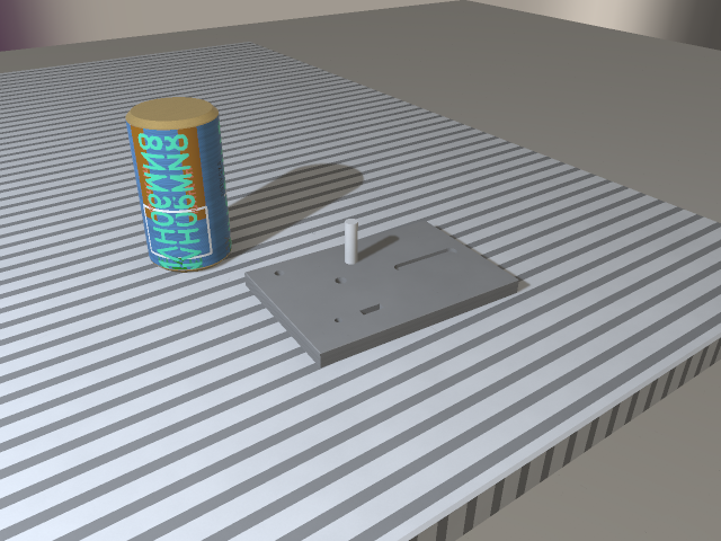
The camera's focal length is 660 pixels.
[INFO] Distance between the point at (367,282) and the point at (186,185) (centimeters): 14.9
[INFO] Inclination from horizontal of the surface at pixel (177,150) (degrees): 90
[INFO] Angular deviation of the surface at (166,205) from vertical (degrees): 0
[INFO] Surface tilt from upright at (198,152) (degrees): 0
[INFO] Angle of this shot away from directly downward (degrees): 59
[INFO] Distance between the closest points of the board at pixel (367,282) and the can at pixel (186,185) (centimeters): 3.6
